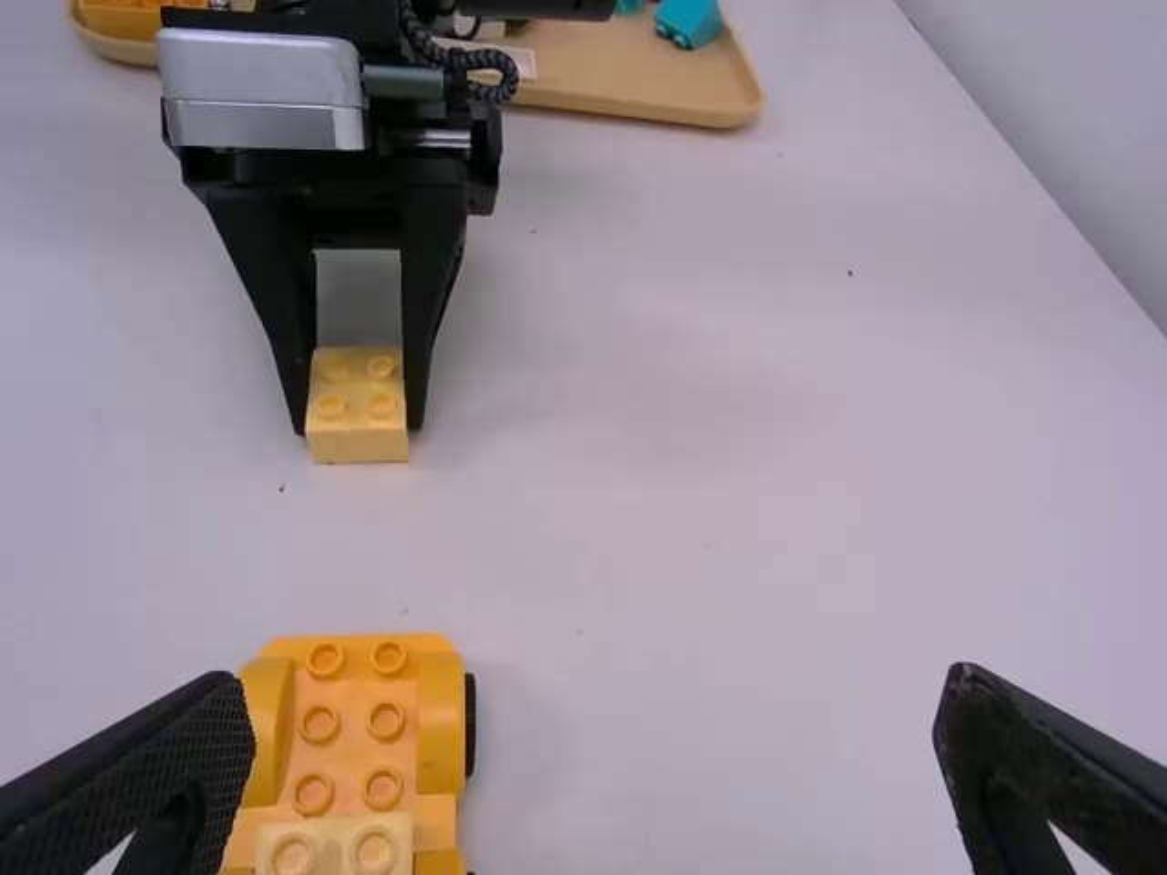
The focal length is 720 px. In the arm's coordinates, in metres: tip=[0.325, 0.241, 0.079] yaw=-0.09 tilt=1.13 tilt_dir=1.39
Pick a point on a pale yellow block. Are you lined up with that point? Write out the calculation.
Pale yellow block: pixel (338, 848)
Spot straight below the gripper: (504, 854)
Error right in the picture ≈ -0.038 m
Error up in the picture ≈ -0.005 m
Picture right, in the arm's axes = (cos(yaw), sin(yaw)) = (cos(-0.09), sin(-0.09)) = (0.996, -0.090)
Picture up, in the arm's axes = (-sin(yaw), cos(yaw)) = (0.090, 0.996)
Move = error right × picture right + error up × picture up = -0.038 × (0.996, -0.090) + (-0.005) × (0.090, 0.996) = (-0.038, -0.002) m
Goal = tip + move = (0.325, 0.241) + (-0.038, -0.002) = (0.287, 0.239) m
Distance to move = √((-0.038)² + (-0.002)²) = 0.038 m
Lined up (within 0.02 m)? 0.038 ≥ 0.02, so no
